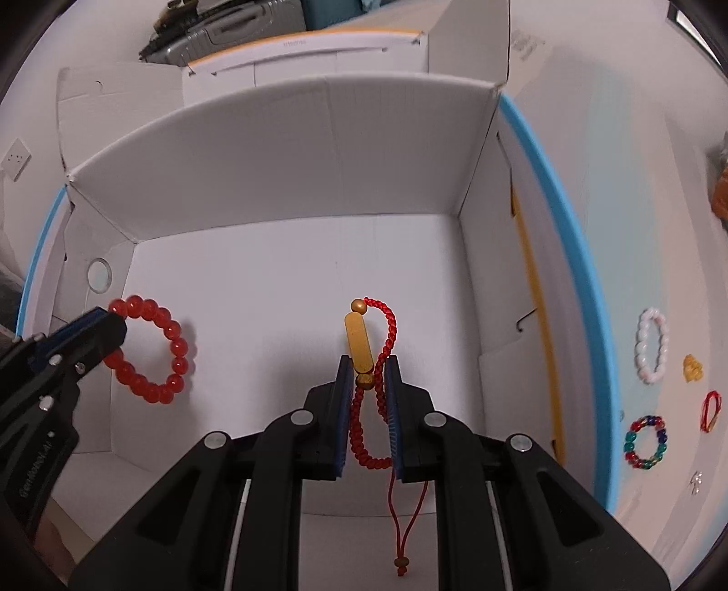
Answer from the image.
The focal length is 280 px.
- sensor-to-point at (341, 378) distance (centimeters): 10
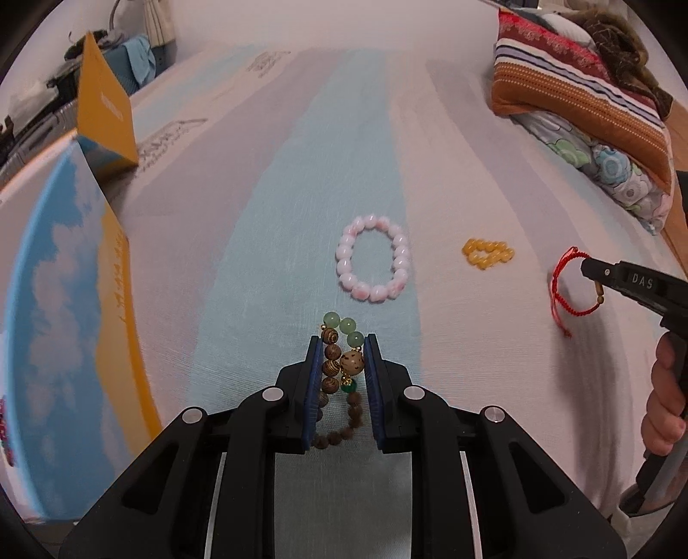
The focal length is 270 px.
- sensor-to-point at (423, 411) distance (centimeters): 7
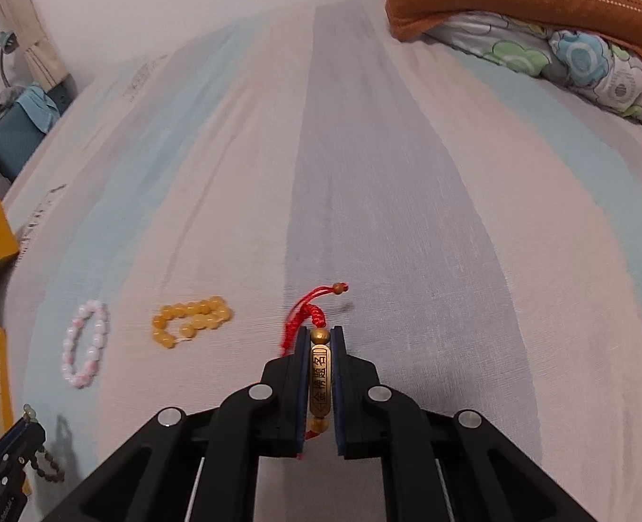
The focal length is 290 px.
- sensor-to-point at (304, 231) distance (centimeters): 21
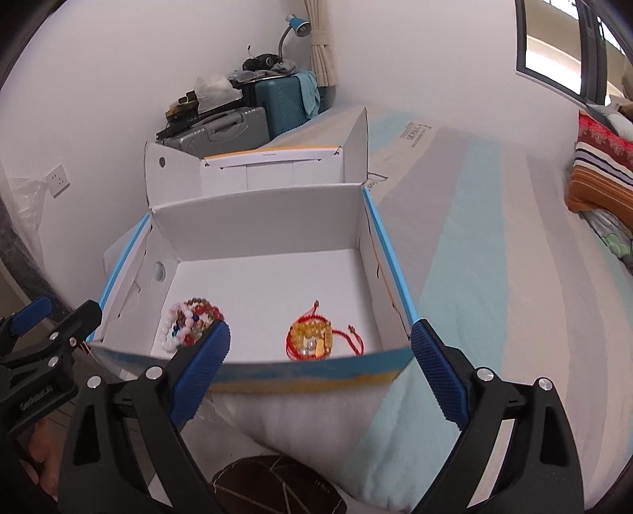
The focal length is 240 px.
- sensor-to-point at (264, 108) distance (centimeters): 90
